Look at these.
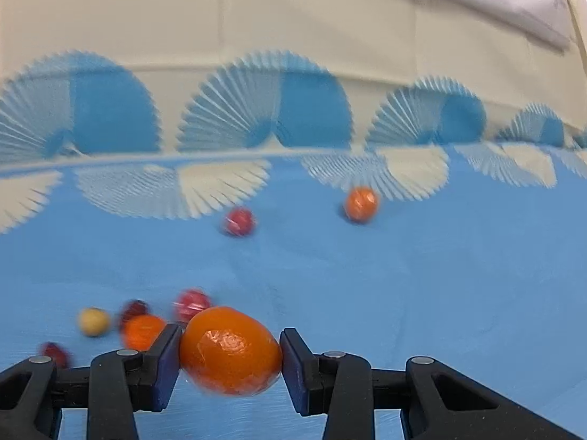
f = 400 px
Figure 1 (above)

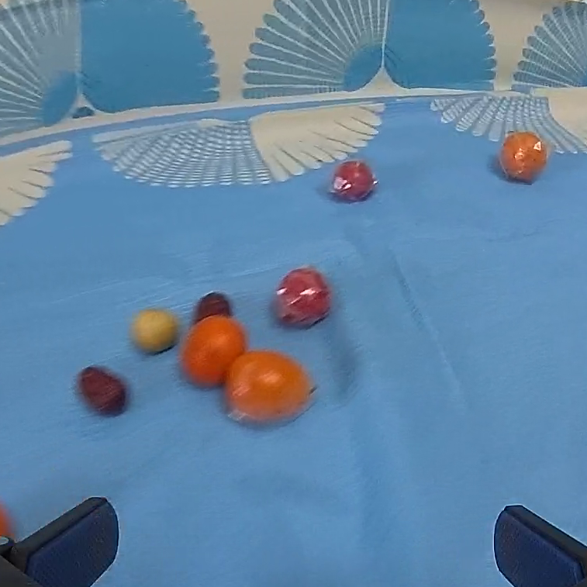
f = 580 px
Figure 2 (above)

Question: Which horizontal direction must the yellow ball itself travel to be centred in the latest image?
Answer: right

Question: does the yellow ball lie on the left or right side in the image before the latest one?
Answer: left

